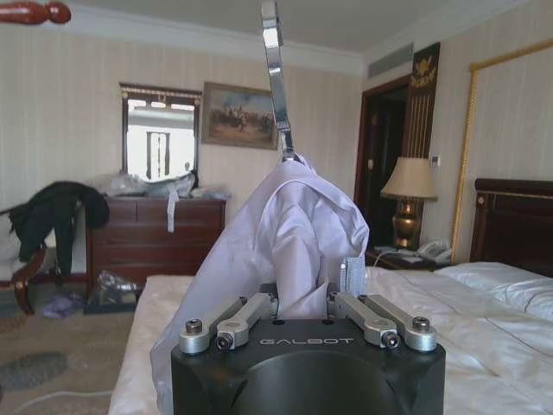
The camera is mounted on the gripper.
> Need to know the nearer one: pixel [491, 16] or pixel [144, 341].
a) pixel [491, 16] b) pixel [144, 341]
b)
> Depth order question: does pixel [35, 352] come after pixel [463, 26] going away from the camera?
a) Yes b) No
b)
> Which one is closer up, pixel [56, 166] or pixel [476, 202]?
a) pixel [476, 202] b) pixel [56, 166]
a)
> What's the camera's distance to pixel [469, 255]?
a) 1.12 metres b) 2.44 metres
b)
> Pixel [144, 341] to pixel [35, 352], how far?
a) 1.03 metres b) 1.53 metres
b)
